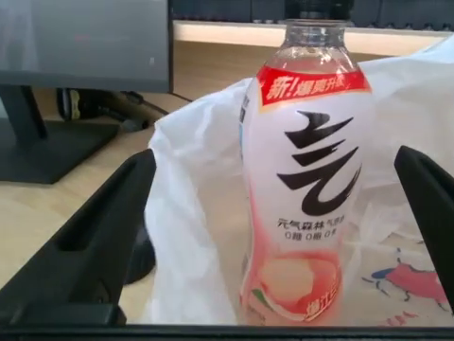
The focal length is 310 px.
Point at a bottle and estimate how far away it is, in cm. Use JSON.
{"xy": [307, 105], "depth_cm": 12.5}
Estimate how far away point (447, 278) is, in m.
0.09
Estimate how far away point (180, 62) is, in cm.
48.2
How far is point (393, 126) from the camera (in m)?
0.21
